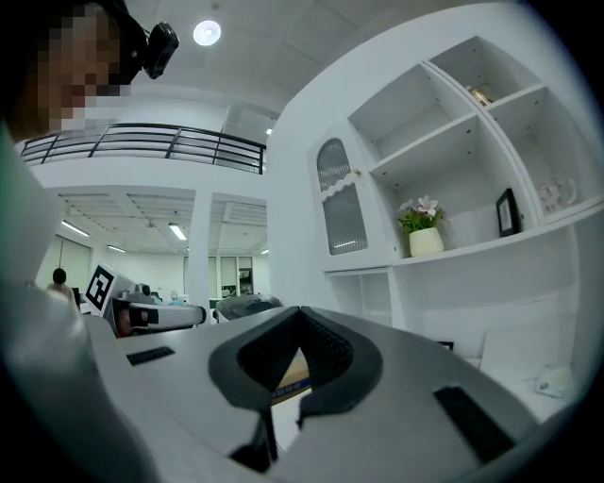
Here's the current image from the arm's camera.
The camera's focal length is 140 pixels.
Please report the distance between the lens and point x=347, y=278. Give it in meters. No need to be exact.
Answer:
The distance between the lens and point x=347, y=278 is 0.7 meters.
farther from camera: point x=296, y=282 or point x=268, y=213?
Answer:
As for point x=296, y=282 and point x=268, y=213, the farther away is point x=268, y=213.
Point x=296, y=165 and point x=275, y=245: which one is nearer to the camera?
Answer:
Between point x=296, y=165 and point x=275, y=245, the one closer to the camera is point x=296, y=165.
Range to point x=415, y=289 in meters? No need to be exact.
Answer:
Looking through the camera, point x=415, y=289 is about 0.5 meters away.
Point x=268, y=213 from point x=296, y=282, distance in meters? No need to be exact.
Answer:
Straight-line distance, point x=268, y=213 to point x=296, y=282: 1.1 meters.
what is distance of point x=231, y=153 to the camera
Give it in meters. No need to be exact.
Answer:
In camera coordinates, point x=231, y=153 has a depth of 2.1 meters.
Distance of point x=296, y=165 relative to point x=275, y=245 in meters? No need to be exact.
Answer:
As the crow flies, point x=275, y=245 to point x=296, y=165 is 0.9 meters.
